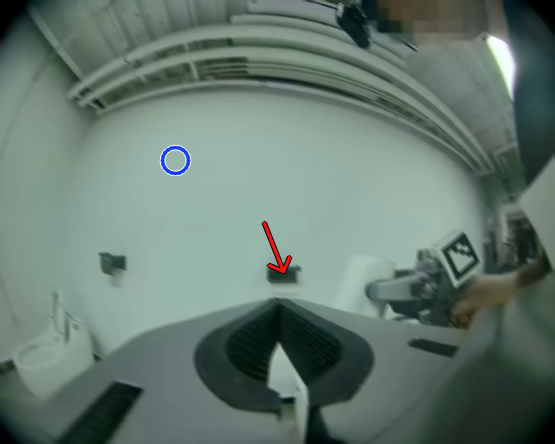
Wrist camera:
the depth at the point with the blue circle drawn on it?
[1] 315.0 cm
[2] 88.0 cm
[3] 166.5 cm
[2] 88.0 cm
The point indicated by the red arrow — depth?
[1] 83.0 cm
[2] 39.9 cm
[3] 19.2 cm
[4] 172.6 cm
[1] 83.0 cm
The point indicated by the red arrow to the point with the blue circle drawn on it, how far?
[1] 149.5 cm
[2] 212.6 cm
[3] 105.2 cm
[3] 105.2 cm
